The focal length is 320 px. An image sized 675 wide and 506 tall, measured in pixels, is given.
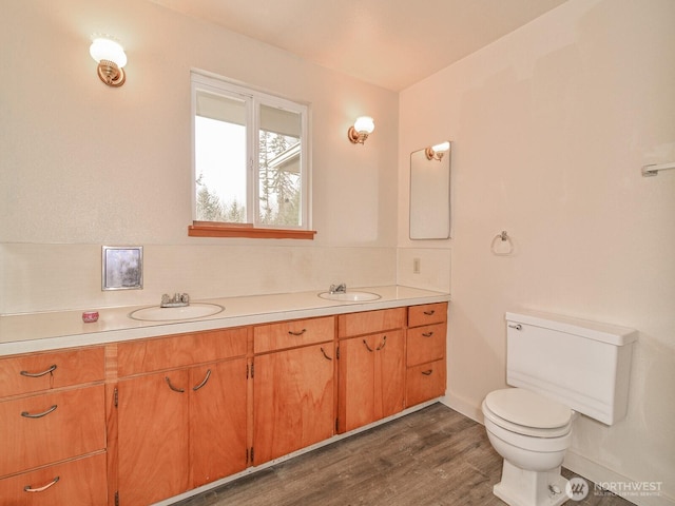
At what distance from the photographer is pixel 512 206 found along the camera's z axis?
204cm

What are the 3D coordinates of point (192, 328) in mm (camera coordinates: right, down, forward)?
(-653, 339, 1436)

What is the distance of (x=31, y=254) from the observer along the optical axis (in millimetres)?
1554

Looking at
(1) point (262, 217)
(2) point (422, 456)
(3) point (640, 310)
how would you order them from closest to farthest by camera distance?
(3) point (640, 310), (2) point (422, 456), (1) point (262, 217)

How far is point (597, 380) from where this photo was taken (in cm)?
149

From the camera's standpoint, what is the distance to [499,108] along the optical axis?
6.87ft

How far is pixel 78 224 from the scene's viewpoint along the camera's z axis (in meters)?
1.66

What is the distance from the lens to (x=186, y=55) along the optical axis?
75.5 inches

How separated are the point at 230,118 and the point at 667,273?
2511 millimetres

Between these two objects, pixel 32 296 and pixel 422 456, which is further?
pixel 422 456

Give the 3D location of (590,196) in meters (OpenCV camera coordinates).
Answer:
(1.33, -0.30, 1.68)

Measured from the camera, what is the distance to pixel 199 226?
6.40 ft

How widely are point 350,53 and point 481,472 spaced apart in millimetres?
2742

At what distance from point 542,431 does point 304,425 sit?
3.80ft

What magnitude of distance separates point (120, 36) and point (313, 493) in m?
2.59

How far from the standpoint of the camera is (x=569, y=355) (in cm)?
159

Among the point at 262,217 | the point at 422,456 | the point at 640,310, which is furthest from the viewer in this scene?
the point at 262,217

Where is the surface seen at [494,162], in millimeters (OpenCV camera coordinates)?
(1049, -604, 2137)

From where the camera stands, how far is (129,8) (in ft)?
5.73

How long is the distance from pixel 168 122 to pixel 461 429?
268 cm

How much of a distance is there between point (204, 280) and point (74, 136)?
99 centimetres

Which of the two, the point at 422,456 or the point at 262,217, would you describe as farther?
the point at 262,217
